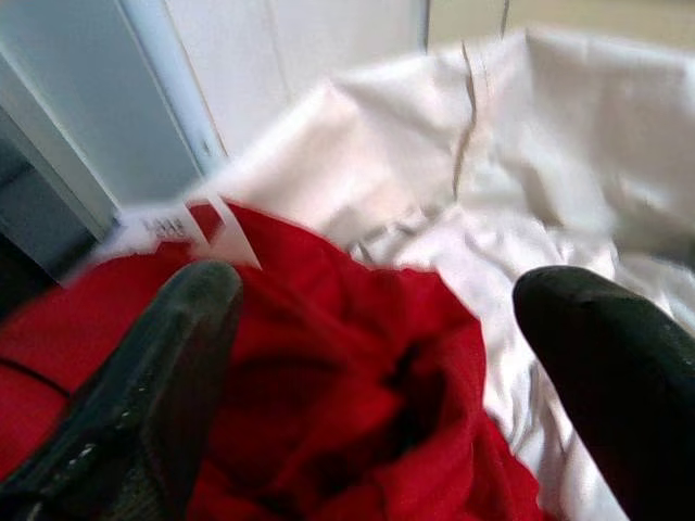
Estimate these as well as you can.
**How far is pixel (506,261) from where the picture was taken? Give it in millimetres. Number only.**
259

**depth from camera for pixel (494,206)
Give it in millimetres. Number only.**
277

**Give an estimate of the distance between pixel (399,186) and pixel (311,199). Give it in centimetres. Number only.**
5.8

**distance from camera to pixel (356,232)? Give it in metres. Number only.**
0.255

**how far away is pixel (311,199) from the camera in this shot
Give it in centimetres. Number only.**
23.1

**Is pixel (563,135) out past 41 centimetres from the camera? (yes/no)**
No

